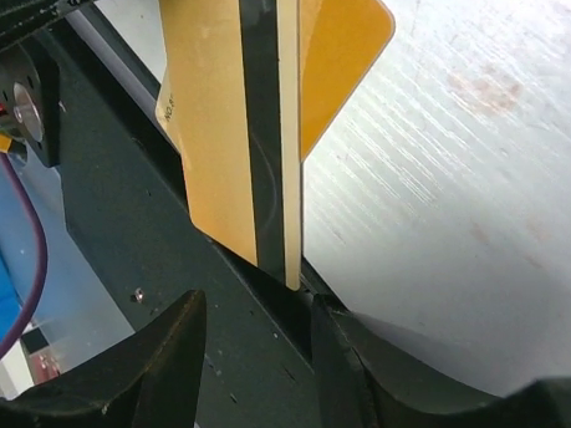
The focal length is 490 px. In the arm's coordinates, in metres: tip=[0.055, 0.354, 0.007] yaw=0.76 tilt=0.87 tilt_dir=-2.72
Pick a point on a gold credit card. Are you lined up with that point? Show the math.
Gold credit card: pixel (347, 27)
Where the gripper would land if lowered straight down: (291, 283)
Gap right in the picture ≈ 0.020 m
Gap up in the picture ≈ 0.080 m
Picture right, in the arm's axes = (cos(yaw), sin(yaw)) = (cos(0.76), sin(0.76)) = (0.725, 0.689)
Picture up, in the arm's axes = (-sin(yaw), cos(yaw)) = (-0.689, 0.725)
Move = gap right * picture right + gap up * picture up = 0.020 * (0.725, 0.689) + 0.080 * (-0.689, 0.725) = (-0.041, 0.072) m
Goal = tip + move = (0.055, 0.354) + (-0.041, 0.072) = (0.014, 0.426) m
Distance to move = sqrt((-0.041)^2 + 0.072^2) = 0.083 m
Lined up (within 0.02 m)? 0.083 >= 0.02, so no
